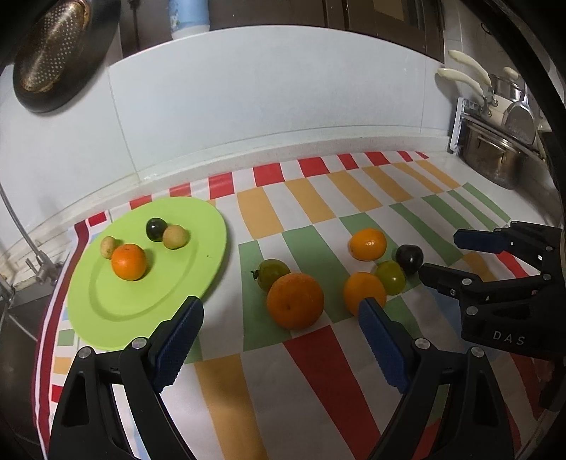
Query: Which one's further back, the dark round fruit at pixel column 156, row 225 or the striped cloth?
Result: the dark round fruit
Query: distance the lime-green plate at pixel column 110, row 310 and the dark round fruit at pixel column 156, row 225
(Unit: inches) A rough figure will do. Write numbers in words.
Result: four inches
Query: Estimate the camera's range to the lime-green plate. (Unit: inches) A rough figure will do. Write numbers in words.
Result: six inches
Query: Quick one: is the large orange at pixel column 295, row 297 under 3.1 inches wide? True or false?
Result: true
